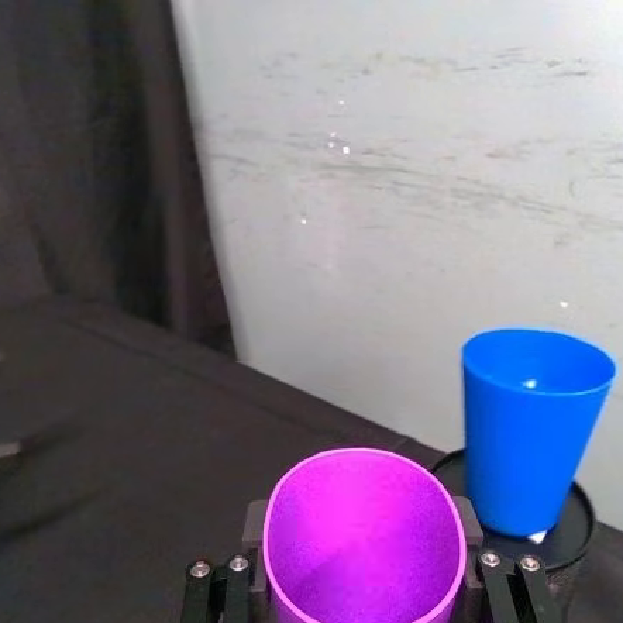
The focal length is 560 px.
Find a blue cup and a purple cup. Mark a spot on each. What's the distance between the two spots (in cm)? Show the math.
Blue cup: at (532, 423), depth ≈ 22.0 cm
Purple cup: at (361, 536), depth ≈ 16.9 cm
Offset in the image plane ≈ 7.7 cm
Depth offset = 22.0 − 16.9 = 5.1 cm
Total distance = √(offset in the image plane² + depth offset²) = √(7.7² + 5.1²) = 9.2 cm
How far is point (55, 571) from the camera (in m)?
0.36
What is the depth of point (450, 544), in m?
0.15
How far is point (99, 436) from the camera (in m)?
0.49
